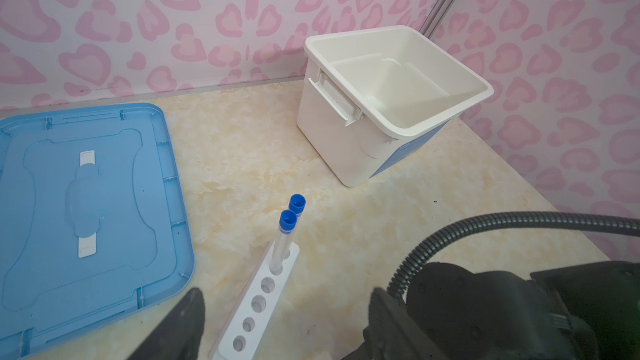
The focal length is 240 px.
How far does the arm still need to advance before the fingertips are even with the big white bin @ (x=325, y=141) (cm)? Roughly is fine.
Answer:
37 centimeters
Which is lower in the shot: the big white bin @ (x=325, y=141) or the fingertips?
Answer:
the fingertips
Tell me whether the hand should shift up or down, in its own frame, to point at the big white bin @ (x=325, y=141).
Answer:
down
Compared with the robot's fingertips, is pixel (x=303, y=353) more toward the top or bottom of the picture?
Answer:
bottom
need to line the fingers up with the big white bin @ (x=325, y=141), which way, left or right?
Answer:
right
